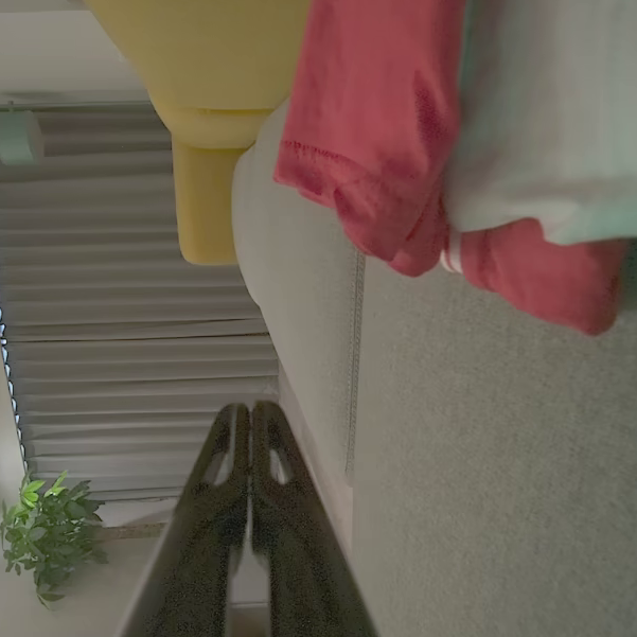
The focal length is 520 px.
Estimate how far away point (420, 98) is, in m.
0.128
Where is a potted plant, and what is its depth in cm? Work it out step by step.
Position in the image: (49, 524)
Edges: (6, 545), (93, 535)
Span in pixels = sqrt((93 - 6)**2 + (545 - 535)**2) = 88 px
Physical span ~ 55.1 cm
Distance = focal length * physical span / span in pixels = 520 * 55.1 / 88 = 325.6 cm
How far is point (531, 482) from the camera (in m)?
0.179
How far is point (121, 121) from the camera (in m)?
3.337
